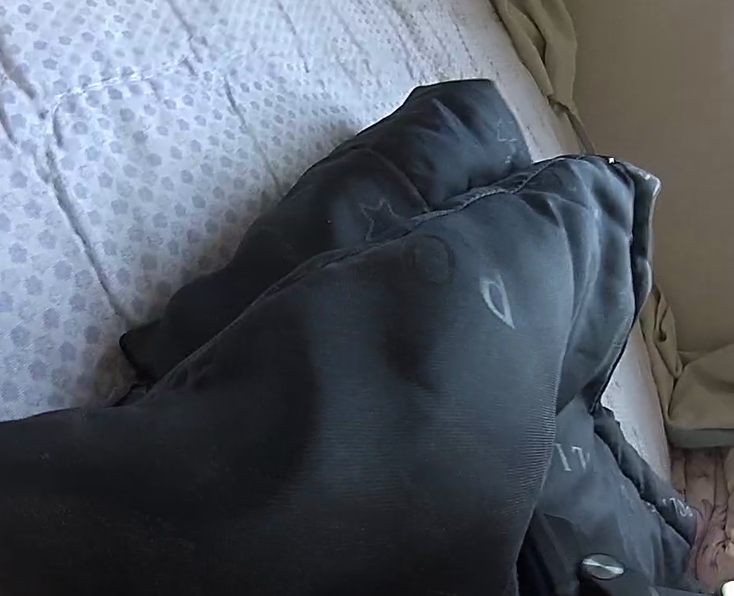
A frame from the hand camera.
In three-dimensional space, how far apart are the spot at pixel (643, 367) and the spot at pixel (496, 519), in m?
Answer: 0.757
In three-dimensional space, how far apart are the spot at pixel (465, 554) and the spot at pixel (440, 392), in m?
Answer: 0.028
In three-dimensional space, how far apart are the spot at pixel (706, 83) and the spot at pixel (314, 468), in m?
Answer: 0.976
Of the spot at pixel (706, 83) and the spot at pixel (440, 392), which one is farther from the camera?
Answer: spot at pixel (706, 83)
How much farther off is the spot at pixel (643, 367) than the spot at pixel (465, 554), in m?
Answer: 0.629
